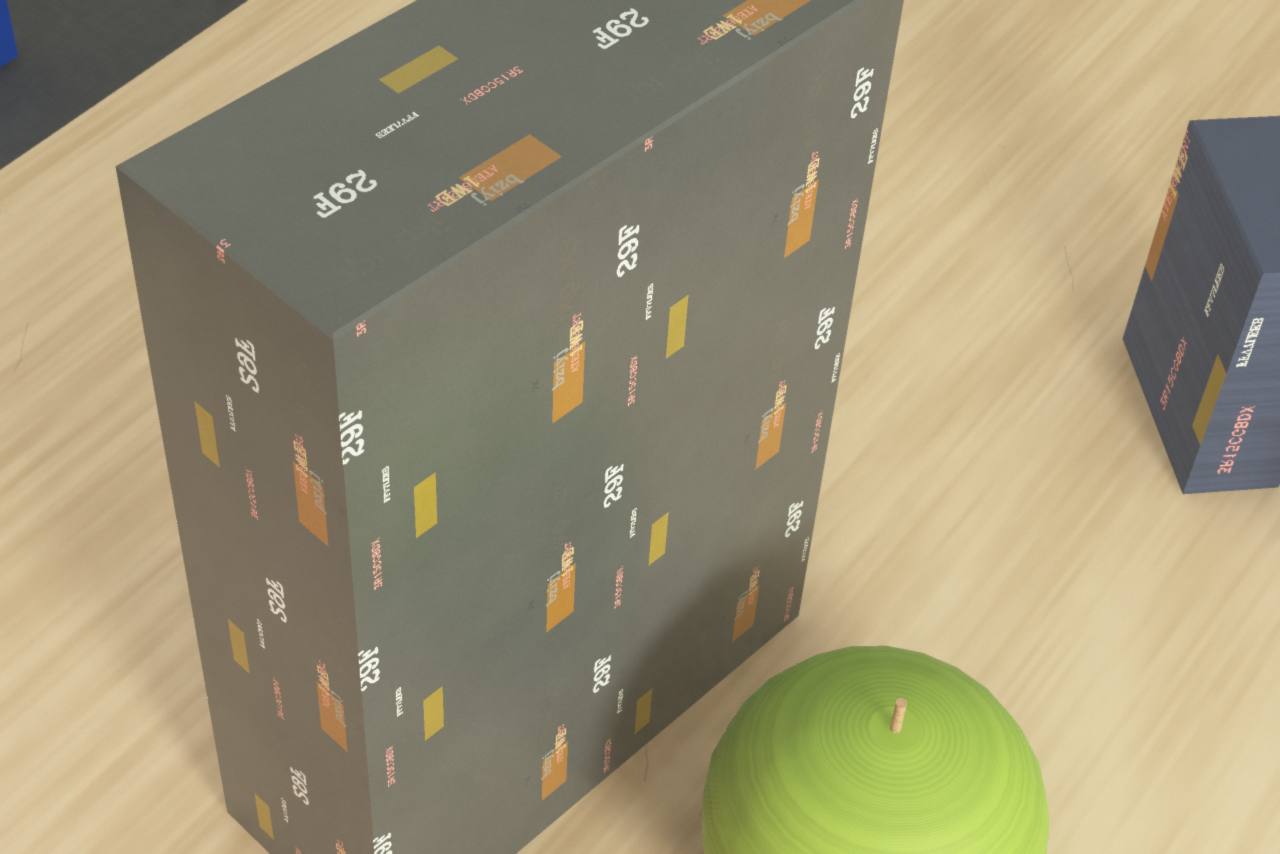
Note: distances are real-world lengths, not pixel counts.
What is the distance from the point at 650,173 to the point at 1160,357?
28.7 centimetres

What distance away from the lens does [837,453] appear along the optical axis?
648mm

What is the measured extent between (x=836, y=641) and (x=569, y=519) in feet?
0.51

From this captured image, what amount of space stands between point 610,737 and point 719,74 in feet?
0.66

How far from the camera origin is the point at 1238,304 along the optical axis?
23.33 inches

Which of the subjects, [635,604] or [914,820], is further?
[635,604]

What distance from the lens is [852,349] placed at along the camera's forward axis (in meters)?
0.68

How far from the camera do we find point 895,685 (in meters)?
0.50

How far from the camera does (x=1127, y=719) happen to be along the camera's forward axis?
1.932 feet

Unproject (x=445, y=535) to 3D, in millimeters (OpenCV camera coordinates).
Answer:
(-39, 22, 432)

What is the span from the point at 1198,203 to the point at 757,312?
0.19 m

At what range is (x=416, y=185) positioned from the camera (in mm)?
392

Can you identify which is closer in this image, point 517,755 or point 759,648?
point 517,755

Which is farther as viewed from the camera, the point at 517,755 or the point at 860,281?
the point at 860,281

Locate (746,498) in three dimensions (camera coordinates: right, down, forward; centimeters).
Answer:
(2.6, 1.8, 53.3)

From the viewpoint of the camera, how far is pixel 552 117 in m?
0.41

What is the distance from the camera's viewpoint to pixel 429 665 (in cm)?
45.8
